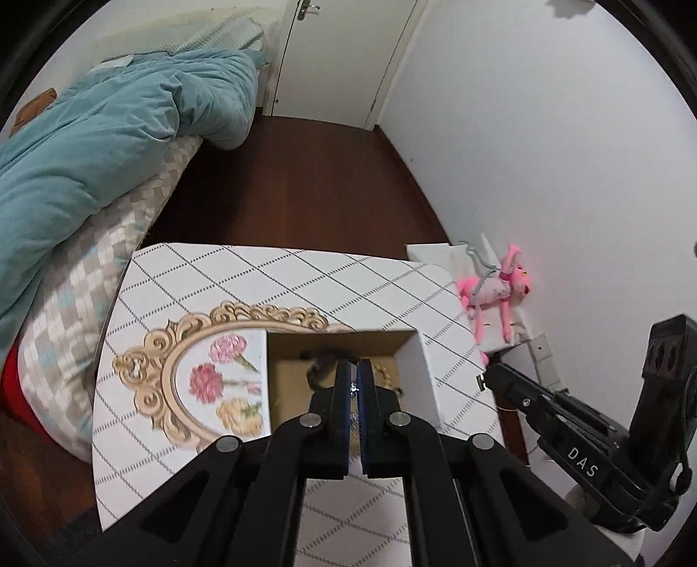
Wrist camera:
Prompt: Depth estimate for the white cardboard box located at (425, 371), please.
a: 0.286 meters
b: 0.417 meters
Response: a: 0.286 meters

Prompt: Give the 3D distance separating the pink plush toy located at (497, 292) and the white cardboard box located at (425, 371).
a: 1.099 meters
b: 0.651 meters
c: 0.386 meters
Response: b: 0.651 meters

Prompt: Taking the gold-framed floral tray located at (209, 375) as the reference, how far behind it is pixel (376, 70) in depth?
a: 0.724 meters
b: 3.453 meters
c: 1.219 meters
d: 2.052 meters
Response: c: 1.219 meters

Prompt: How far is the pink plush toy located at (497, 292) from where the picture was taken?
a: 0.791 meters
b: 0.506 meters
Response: a: 0.791 meters

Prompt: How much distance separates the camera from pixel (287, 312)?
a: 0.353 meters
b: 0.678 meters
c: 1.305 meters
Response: a: 0.353 meters

